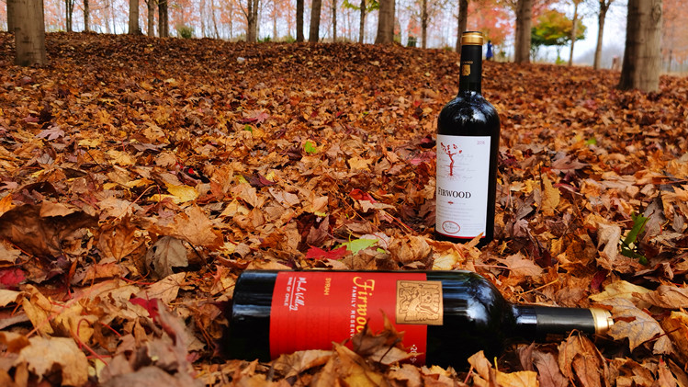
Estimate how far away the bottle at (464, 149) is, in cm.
85.0
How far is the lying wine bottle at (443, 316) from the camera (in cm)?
50.3
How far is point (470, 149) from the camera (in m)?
0.807
